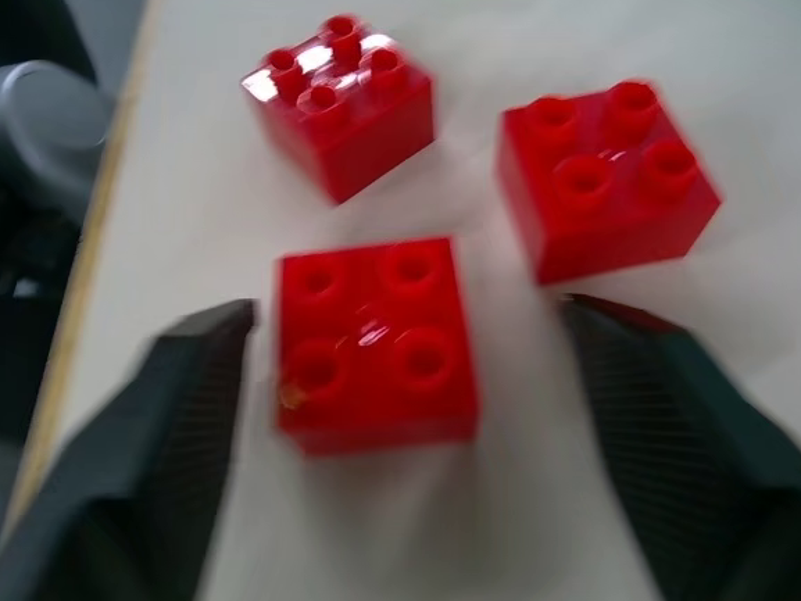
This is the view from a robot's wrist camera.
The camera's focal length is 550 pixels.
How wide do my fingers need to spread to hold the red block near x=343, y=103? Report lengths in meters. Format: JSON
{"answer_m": 0.037}

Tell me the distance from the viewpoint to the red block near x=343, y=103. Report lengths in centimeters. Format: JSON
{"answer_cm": 11.3}

